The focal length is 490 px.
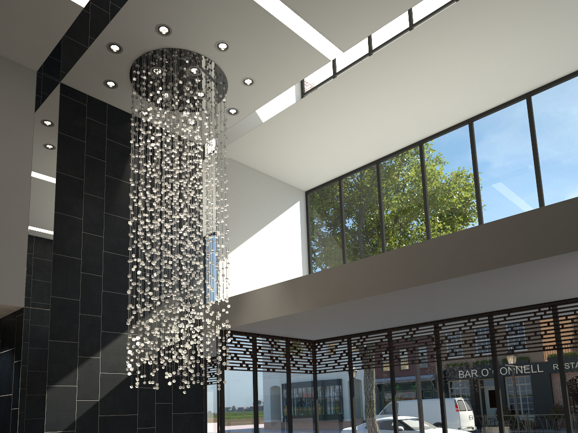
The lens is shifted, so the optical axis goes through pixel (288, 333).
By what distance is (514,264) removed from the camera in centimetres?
477

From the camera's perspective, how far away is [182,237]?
638 centimetres

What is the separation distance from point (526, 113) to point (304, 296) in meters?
4.26

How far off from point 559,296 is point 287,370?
4.55 metres

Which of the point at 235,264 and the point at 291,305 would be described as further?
the point at 235,264

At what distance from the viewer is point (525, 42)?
612 cm

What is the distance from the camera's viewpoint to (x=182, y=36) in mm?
5833

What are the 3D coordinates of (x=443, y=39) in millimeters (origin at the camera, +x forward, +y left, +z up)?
(6021, -1917, 3642)

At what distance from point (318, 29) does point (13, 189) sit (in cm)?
416

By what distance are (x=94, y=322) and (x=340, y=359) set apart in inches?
173

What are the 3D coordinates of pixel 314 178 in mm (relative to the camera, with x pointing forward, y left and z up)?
(9524, -492, 3034)

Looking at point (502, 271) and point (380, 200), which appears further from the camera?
point (380, 200)

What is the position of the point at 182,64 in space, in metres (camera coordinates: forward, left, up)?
(6.29, 1.38, 3.48)

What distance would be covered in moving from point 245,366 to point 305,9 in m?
5.05

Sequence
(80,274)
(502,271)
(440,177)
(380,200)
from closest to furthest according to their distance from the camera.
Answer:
(502,271)
(80,274)
(440,177)
(380,200)

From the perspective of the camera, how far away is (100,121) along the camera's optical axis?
691 cm

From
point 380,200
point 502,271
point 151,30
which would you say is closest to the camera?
point 502,271

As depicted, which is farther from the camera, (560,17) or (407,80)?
(407,80)

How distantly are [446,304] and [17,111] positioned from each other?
603cm

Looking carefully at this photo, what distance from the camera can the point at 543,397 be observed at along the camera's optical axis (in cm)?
662

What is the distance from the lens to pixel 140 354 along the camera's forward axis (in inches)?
271

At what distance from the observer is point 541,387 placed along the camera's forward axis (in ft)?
21.8

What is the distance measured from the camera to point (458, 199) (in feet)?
25.4
